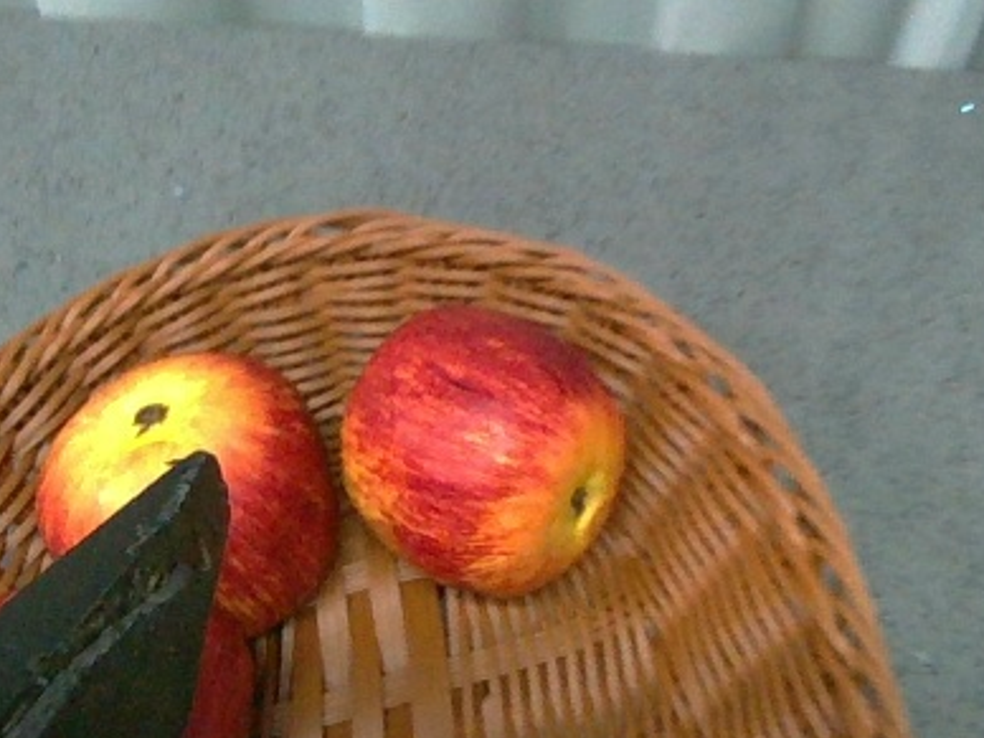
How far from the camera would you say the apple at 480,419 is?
24.4 cm
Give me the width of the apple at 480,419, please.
7.1 cm
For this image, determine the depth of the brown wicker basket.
25.6 cm
